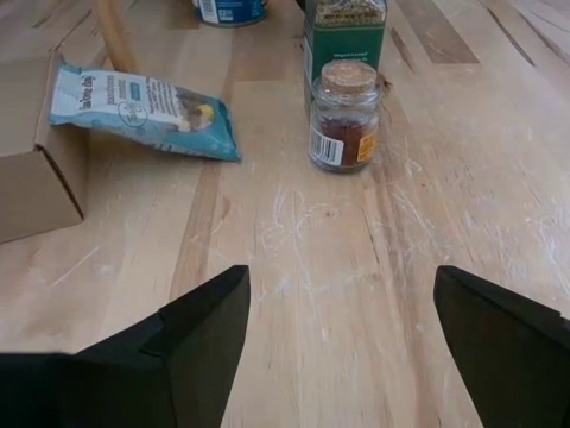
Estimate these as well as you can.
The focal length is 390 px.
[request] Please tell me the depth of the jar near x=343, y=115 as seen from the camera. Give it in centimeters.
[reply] 21.4
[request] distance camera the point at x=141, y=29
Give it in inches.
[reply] 16.1
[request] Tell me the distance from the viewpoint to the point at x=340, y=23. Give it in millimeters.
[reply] 216
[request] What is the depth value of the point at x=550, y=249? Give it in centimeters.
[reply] 20.0
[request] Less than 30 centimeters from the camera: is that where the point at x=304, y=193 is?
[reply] Yes.
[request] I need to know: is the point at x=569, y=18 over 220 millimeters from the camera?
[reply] Yes.
